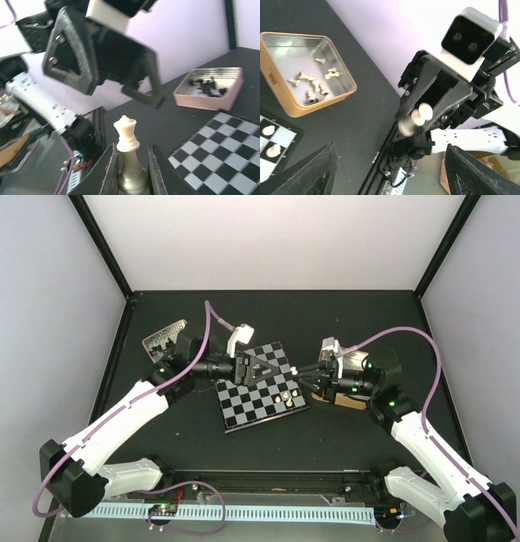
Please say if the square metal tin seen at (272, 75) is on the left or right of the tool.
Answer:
Left.
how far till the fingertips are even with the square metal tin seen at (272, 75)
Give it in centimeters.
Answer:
24.0 cm.
